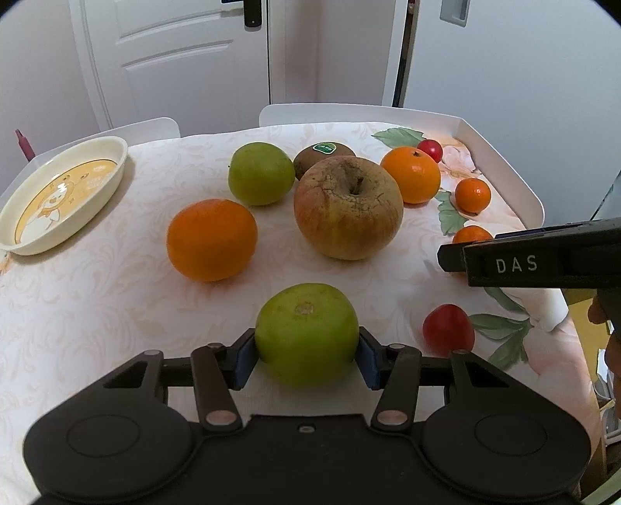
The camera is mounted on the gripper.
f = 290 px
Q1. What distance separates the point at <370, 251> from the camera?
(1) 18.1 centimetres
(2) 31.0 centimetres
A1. (1)

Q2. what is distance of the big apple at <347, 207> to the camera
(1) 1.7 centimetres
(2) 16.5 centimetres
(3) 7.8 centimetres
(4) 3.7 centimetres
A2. (2)

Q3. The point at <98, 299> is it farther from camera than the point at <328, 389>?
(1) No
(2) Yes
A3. (2)

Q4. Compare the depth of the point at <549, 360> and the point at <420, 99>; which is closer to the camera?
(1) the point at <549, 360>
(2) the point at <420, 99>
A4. (1)

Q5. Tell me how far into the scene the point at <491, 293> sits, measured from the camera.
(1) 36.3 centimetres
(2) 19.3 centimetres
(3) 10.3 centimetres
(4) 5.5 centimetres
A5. (2)

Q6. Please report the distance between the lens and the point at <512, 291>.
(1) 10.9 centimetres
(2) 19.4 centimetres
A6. (2)

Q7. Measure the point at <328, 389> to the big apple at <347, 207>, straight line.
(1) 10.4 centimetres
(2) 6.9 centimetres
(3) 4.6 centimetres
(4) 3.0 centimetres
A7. (1)

